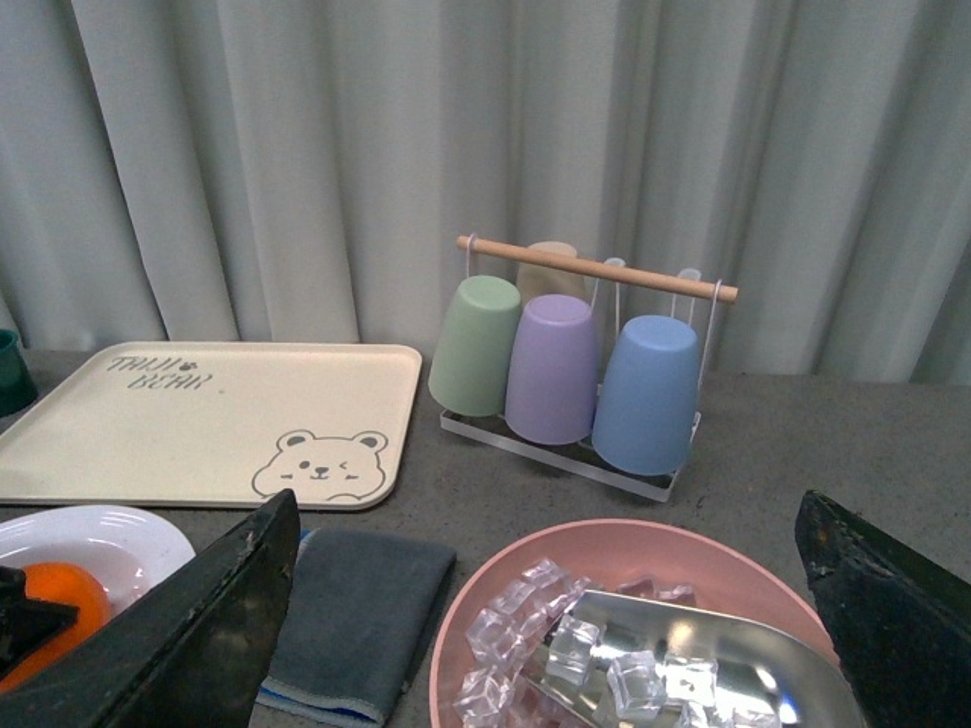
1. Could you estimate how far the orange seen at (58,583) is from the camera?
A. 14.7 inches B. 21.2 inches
A. 14.7 inches
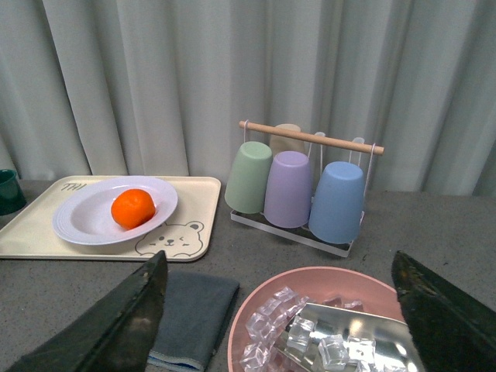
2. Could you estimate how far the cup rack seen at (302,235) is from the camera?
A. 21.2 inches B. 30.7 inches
A. 21.2 inches
